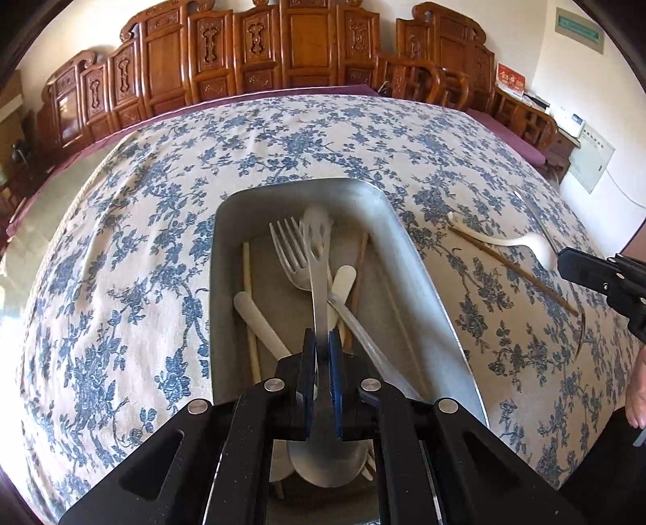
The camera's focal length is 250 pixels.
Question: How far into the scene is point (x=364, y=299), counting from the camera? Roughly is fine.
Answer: From where the picture was taken, point (x=364, y=299) is about 18 centimetres away.

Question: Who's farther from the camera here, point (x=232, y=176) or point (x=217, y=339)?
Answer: Between point (x=232, y=176) and point (x=217, y=339), the greater distance from the camera belongs to point (x=232, y=176).

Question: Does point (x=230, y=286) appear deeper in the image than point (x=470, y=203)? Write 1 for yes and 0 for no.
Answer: 0

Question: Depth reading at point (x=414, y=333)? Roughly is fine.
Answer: Point (x=414, y=333) is at a depth of 16 centimetres.

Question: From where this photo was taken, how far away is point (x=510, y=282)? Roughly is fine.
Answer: The camera is separated from point (x=510, y=282) by 20 centimetres.

